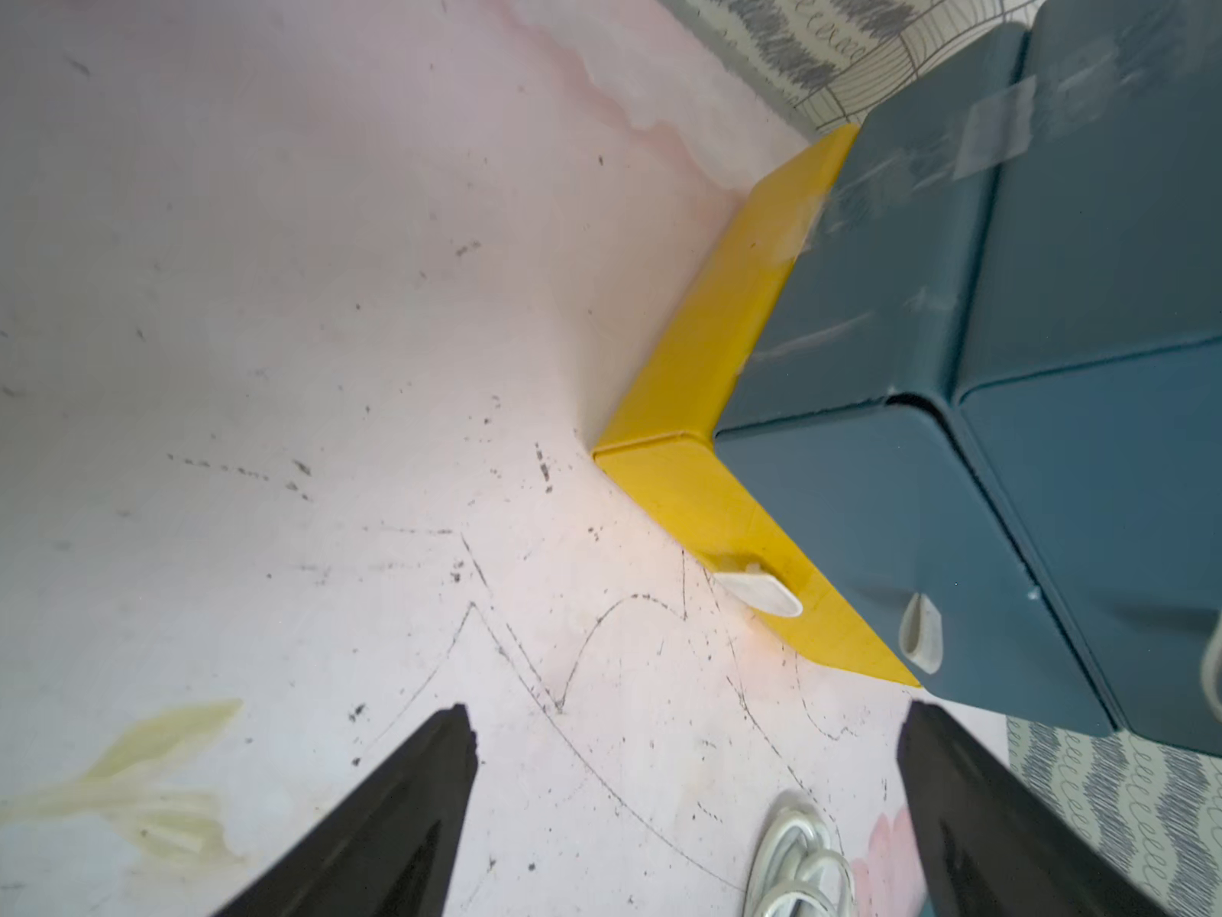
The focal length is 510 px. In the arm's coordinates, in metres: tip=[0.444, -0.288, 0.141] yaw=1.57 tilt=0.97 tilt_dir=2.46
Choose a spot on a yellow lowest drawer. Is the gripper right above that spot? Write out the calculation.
Yellow lowest drawer: pixel (654, 450)
Going straight down, the gripper lands at: (457, 660)
Gap right in the image ≈ 0.045 m
Gap up in the image ≈ 0.069 m
Image right, in the arm's axes = (cos(yaw), sin(yaw)) = (cos(1.57), sin(1.57)) = (0.001, 1.000)
Image up, in the arm's axes = (-sin(yaw), cos(yaw)) = (-1.000, 0.001)
Move = gap right × image right + gap up × image up = 0.045 × (0.001, 1.000) + 0.069 × (-1.000, 0.001) = (-0.069, 0.045) m
Goal = tip + move = (0.444, -0.288) + (-0.069, 0.045) = (0.375, -0.243) m
Length of the move = √((-0.069)² + 0.045²) = 0.082 m
Lined up (within 0.02 m)? 0.082 ≥ 0.02, so no
